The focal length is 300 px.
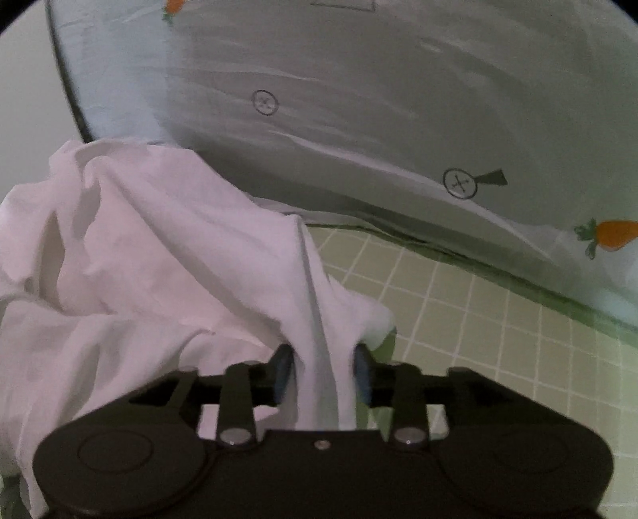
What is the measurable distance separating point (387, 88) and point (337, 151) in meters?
0.079

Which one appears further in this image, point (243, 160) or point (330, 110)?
point (243, 160)

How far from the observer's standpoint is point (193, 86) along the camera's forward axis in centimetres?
27.2

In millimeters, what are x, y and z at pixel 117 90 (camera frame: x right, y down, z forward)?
(-321, -286, 304)

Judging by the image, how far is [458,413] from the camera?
0.062 m

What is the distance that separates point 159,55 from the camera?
254 mm

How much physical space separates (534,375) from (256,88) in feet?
1.127

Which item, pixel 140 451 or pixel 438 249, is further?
pixel 438 249

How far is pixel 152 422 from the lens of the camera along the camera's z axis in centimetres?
5.3

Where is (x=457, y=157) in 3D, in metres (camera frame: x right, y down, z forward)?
(0.091, -0.081, 0.177)

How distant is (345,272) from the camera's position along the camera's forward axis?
0.872ft

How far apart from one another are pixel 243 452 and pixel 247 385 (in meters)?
0.030

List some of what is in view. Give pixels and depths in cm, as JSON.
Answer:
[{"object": "pale carrot-printed sheet", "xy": [359, 120], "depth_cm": 20.3}, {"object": "green gridded mat", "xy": [459, 304], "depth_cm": 23.2}, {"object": "white garment", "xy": [160, 248], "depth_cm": 19.2}]

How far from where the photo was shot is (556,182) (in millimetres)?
140

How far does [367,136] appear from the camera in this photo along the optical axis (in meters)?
0.210

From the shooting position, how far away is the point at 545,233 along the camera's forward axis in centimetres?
16.9

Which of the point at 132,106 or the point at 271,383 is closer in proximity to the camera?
the point at 271,383

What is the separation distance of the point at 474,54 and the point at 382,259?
0.638ft
